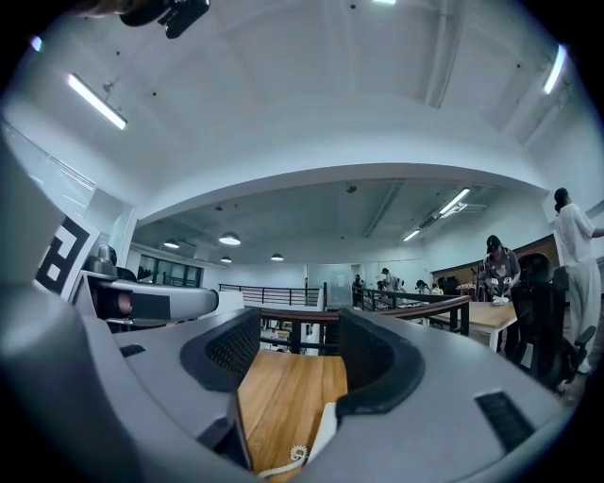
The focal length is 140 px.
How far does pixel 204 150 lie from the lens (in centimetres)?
191.7

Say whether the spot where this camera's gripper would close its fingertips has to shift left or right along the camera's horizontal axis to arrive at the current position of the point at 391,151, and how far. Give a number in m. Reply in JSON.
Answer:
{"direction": "right", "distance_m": 0.841}

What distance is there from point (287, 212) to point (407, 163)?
369.3cm

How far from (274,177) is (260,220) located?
12.424 ft

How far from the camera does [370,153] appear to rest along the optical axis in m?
1.115

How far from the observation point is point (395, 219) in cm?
441.6

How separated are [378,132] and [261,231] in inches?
203.89

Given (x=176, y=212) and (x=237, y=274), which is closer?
(x=176, y=212)

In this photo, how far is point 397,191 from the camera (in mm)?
2949

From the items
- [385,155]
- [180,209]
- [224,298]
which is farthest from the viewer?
[180,209]

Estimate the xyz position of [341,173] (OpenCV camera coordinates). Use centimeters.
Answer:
(35.9, -59.4, 119.8)

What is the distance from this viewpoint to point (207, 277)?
6.835 m

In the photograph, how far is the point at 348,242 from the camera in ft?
19.875

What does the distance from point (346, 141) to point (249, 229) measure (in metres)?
5.020

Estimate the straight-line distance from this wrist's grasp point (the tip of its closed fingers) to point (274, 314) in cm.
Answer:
97.5

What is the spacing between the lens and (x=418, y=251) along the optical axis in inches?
204.94

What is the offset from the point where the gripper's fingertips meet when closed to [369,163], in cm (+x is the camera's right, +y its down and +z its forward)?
(59.1, -69.8, 96.9)

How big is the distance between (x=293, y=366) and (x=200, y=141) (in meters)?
3.436

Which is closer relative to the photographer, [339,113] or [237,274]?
[339,113]

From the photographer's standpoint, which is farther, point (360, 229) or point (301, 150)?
point (360, 229)

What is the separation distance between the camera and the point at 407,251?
5340 mm

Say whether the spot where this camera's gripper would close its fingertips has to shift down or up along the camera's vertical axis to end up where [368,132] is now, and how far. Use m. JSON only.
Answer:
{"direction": "up", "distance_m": 1.172}

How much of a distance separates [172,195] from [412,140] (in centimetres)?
327.2

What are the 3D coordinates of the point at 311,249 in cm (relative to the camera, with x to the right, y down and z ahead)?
(46.9, 47.6, 629.7)

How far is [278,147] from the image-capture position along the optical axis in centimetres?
141.2

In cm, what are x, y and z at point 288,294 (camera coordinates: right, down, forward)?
(-59.4, 256.2, 626.0)

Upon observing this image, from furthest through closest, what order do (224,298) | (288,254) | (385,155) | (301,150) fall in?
(288,254), (301,150), (385,155), (224,298)
